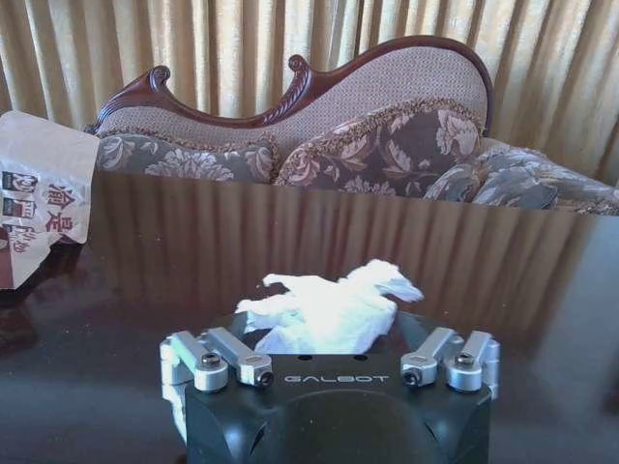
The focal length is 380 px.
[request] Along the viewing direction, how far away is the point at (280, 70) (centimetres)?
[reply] 200.8
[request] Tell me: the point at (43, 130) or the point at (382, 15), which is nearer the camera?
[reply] point at (43, 130)
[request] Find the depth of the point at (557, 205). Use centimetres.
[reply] 84.9
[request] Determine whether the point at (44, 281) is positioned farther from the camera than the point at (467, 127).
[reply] No
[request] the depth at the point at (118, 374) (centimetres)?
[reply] 19.2
